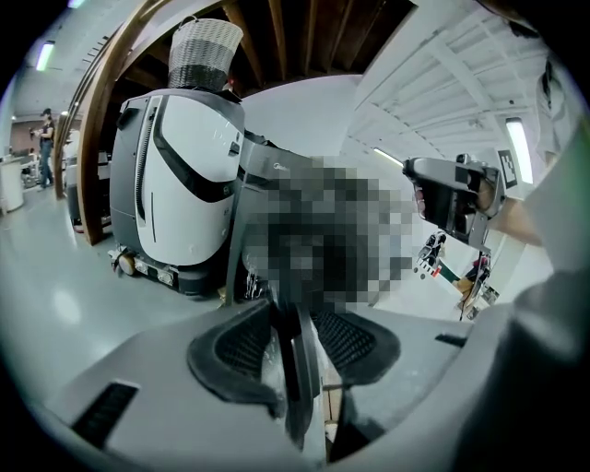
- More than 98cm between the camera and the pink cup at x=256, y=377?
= can't see any pink cup
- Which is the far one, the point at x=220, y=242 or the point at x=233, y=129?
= point at x=220, y=242
